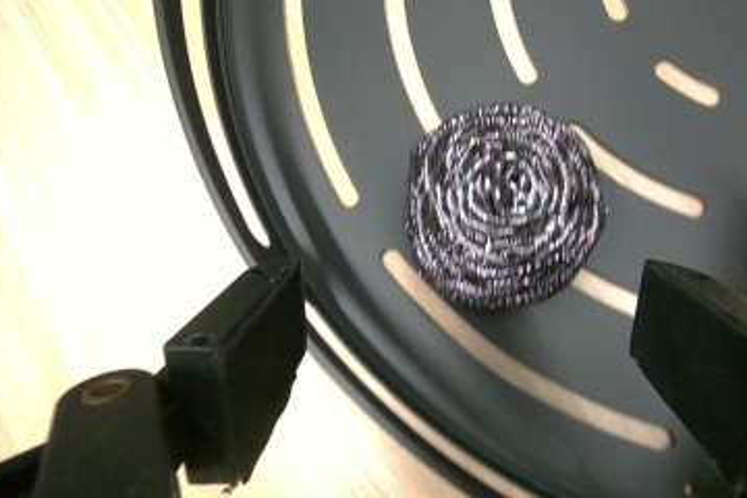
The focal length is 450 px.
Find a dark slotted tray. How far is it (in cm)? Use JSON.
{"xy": [712, 61], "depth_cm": 16.5}
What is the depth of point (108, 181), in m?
0.179
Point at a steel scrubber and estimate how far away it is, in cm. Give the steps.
Position in the image: (505, 206)
Endpoints: (479, 109), (527, 303)
Span in pixels = √((527 − 479)² + (303 − 109)²) = 200 px
Actual span ≈ 5.8 cm
Distance from the camera = focal length × actual span ÷ span in pixels = 450 × 5.8 ÷ 200 = 13.1 cm
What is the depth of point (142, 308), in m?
0.173
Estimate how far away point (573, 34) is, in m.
0.169
